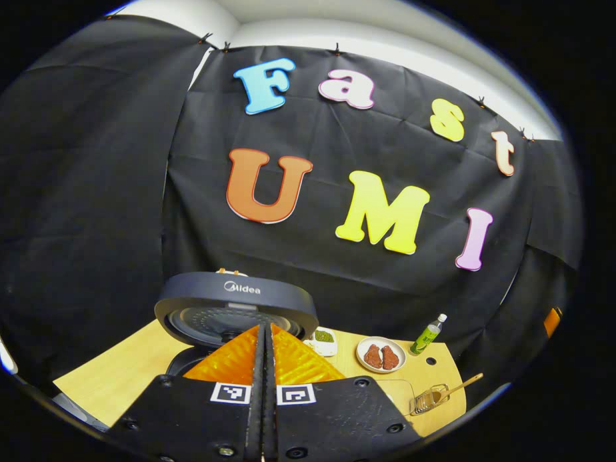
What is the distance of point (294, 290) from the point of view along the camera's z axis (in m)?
0.21

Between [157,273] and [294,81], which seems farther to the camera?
[157,273]

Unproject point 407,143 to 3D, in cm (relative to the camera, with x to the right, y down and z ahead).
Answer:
(39.6, -37.4, 69.2)

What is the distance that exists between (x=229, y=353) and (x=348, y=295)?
0.74 m

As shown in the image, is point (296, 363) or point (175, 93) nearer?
point (296, 363)

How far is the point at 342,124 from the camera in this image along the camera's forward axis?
0.69m

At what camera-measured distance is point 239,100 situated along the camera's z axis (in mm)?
667

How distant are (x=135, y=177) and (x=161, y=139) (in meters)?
0.20

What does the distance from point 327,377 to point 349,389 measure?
0.02 meters

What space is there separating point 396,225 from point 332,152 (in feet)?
1.24

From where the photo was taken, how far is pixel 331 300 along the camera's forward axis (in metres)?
0.79

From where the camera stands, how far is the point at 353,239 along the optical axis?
75.8 centimetres

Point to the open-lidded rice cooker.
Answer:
(237, 313)

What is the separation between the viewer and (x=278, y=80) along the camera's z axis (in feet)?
2.13

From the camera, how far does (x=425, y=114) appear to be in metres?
0.66

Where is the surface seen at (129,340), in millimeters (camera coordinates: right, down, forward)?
(-445, 326, 329)

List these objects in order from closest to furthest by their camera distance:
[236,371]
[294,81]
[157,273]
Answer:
1. [236,371]
2. [294,81]
3. [157,273]

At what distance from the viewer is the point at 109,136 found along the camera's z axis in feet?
1.30
